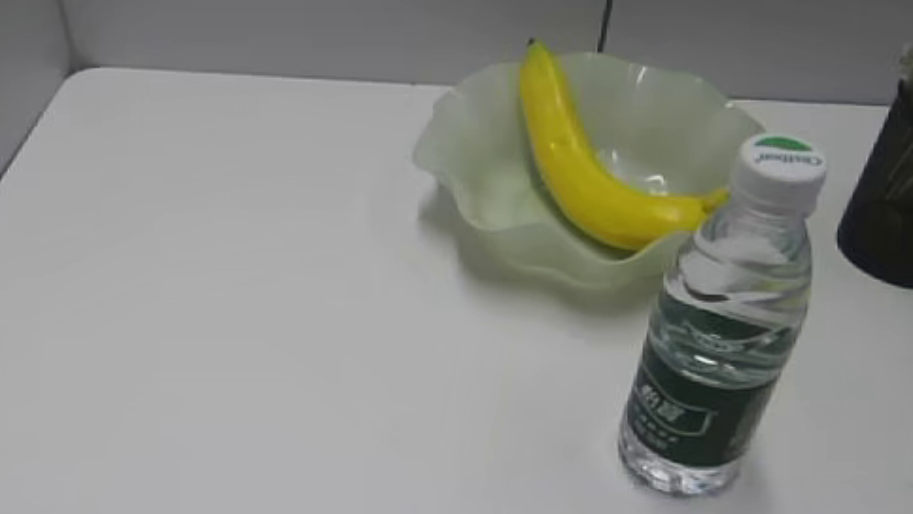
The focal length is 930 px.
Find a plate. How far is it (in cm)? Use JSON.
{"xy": [501, 176], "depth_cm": 60.9}
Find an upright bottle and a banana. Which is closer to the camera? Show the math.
Upright bottle: pixel (719, 339), depth ~ 37.1 cm
Banana: pixel (583, 148), depth ~ 57.2 cm
Comparison: 37.1 < 57.2
Closer to the camera: upright bottle
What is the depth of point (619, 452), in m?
0.459
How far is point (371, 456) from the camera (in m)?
0.453
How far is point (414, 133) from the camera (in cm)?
65.7
